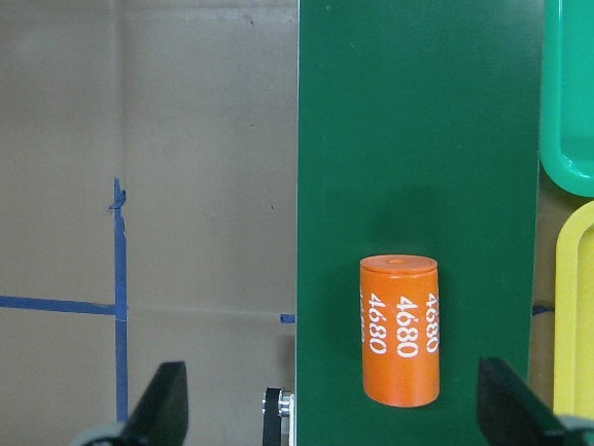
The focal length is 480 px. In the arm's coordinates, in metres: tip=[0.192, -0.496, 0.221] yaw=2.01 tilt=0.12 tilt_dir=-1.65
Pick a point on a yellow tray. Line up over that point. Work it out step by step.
Yellow tray: pixel (588, 250)
Where the gripper would land: (339, 281)
Offset right in the image ≈ 0.184 m
Offset up in the image ≈ 0.010 m
Image right, in the arm's axes = (cos(yaw), sin(yaw)) = (cos(2.01), sin(2.01)) = (-0.425, 0.905)
Image up, in the arm's axes = (-sin(yaw), cos(yaw)) = (-0.905, -0.425)
Move = offset right × image right + offset up × image up = 0.184 × (-0.425, 0.905) + 0.010 × (-0.905, -0.425) = (-0.087, 0.162) m
Target = tip + move = (0.192, -0.496) + (-0.087, 0.162) = (0.105, -0.334) m
Length of the move = √((-0.087)² + 0.162²) = 0.184 m
Lined up to begin with (within 0.02 m)? 0.184 ≥ 0.02, so no
